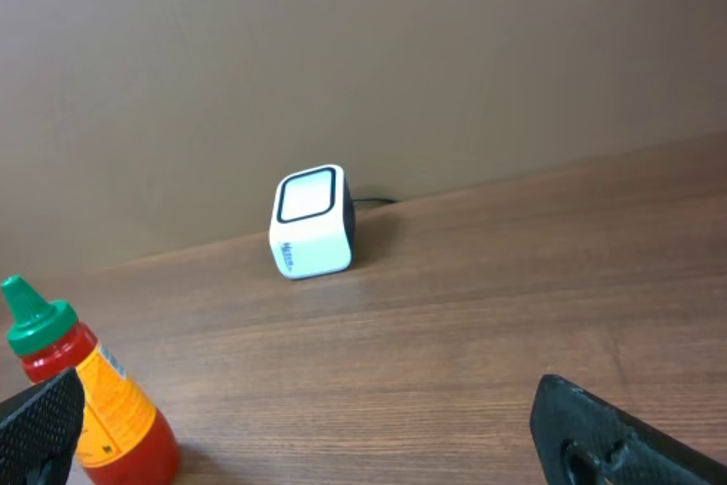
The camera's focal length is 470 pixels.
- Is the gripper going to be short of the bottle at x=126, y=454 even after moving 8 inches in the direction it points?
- No
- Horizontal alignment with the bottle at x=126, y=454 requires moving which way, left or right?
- From what I can see, left.
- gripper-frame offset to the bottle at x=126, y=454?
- Go 4.8 inches to the left, 7.7 inches down and 5.7 inches forward.
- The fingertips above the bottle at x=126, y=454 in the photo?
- Yes.
